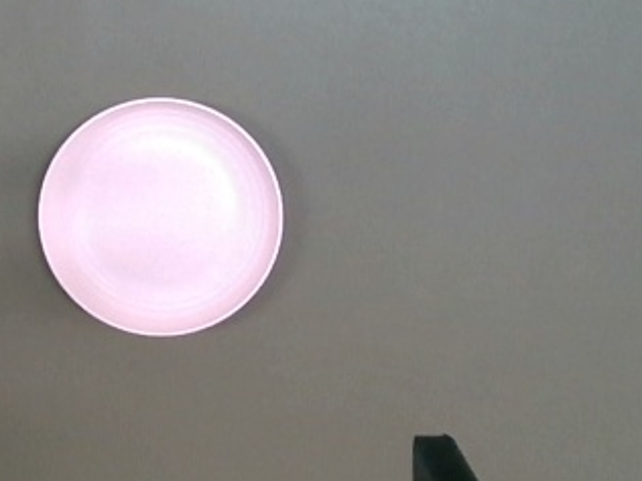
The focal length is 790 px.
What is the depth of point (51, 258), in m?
0.638
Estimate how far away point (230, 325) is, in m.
0.672
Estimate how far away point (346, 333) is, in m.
0.676
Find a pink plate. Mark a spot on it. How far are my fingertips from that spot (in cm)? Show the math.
Where the fingertips would meet: at (182, 453), depth ≈ 16.4 cm
Pink plate: at (159, 195), depth ≈ 64.6 cm
Forward = object depth - fingertip depth = 64.6 - 16.4 = 48.2 cm
Right of the fingertips ≈ -5.0 cm
Down from the fingertips ≈ -3.7 cm
Straight-line distance = sqrt(forward^2 + right^2 + down^2) = sqrt(48.2^2 + (-5.0)^2 + (-3.7)^2) = 48.6 cm
